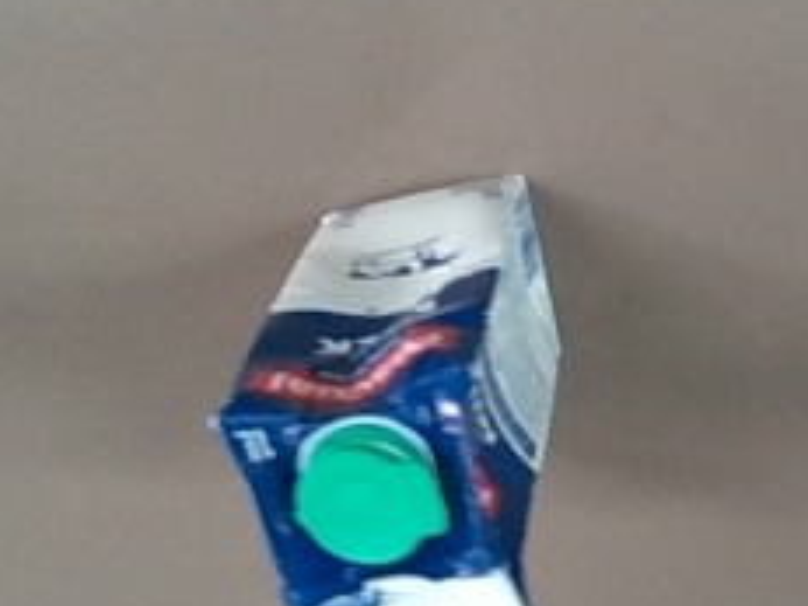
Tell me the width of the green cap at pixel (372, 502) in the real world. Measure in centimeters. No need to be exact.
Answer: I'd say 4 centimeters.
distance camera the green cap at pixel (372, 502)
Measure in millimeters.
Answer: Its depth is about 318 millimeters.
